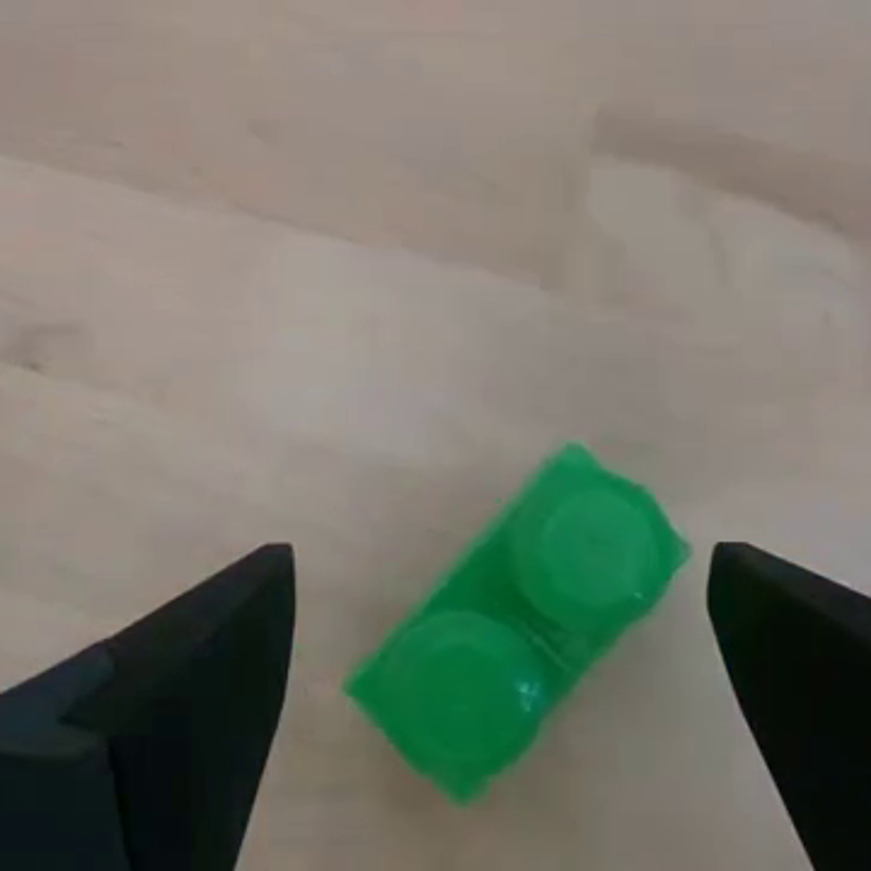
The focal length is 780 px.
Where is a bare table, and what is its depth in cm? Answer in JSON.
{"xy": [13, 267], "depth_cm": 16.8}
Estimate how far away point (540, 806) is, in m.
0.144
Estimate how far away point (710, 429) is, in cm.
15.5
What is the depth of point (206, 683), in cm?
7.3
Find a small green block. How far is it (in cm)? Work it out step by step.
Pixel: (521, 620)
Edge pixels: (402, 753), (643, 489)
Size in the image = √((643 - 402)² + (753 - 489)²) = 357 px
Actual size ≈ 5.6 cm
Depth = focal length × actual size / size in the image = 780 × 5.6 / 357 = 12.2 cm
